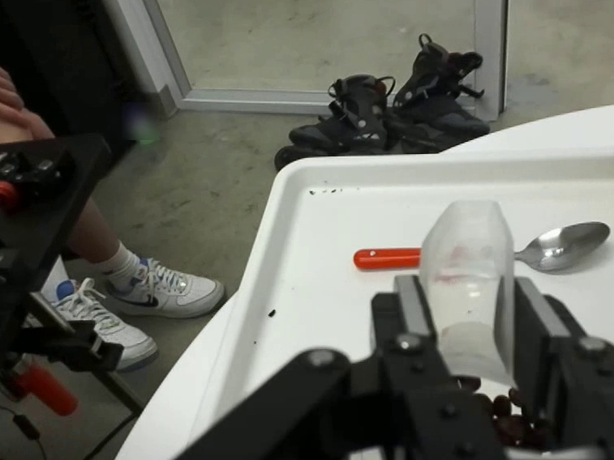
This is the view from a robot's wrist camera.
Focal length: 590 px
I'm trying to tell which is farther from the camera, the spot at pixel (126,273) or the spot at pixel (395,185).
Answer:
the spot at pixel (126,273)
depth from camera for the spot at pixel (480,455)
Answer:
approx. 0.085 m
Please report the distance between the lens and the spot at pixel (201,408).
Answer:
approx. 0.390 m
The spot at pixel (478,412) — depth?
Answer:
approx. 0.095 m
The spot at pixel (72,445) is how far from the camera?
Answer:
approx. 1.314 m
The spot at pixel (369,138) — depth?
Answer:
approx. 1.684 m
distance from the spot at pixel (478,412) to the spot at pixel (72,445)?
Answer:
approx. 1.403 m
